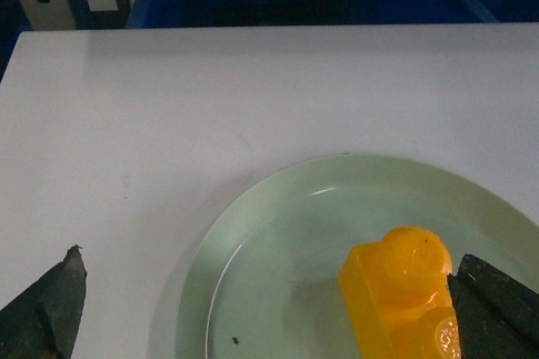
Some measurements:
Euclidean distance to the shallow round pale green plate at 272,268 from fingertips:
122 mm
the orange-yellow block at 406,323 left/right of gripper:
Right
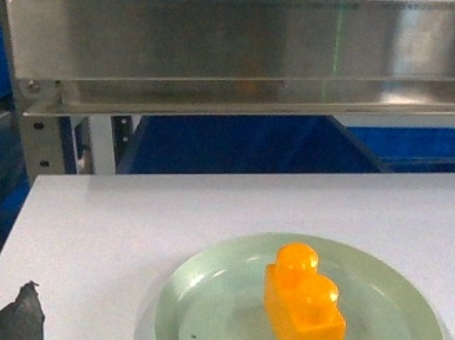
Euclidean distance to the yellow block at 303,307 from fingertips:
234 mm
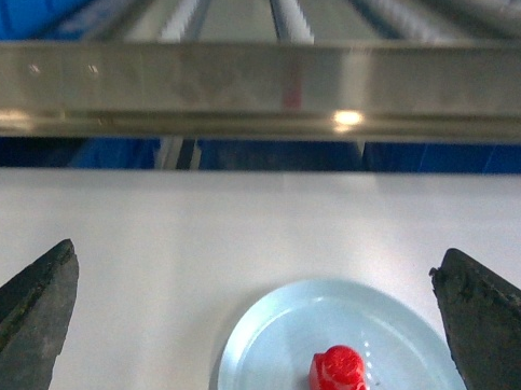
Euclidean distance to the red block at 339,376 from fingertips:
237 mm
